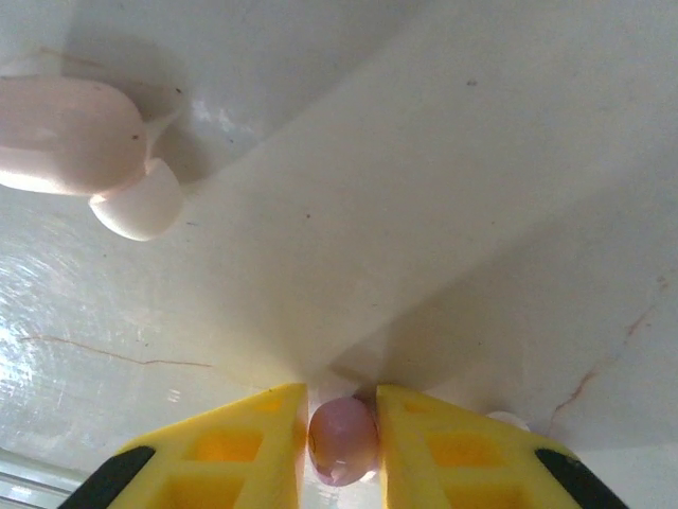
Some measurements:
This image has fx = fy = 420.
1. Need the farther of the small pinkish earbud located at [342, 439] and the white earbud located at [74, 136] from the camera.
The small pinkish earbud
